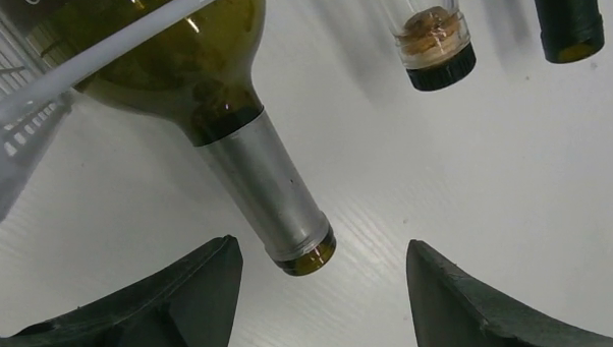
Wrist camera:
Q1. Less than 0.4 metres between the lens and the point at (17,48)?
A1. Yes.

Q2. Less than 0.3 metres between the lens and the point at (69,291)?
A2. Yes.

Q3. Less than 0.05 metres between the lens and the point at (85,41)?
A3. No.

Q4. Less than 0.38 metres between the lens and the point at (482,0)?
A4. Yes.

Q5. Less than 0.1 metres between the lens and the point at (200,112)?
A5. No.

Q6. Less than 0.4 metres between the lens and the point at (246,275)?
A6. Yes.

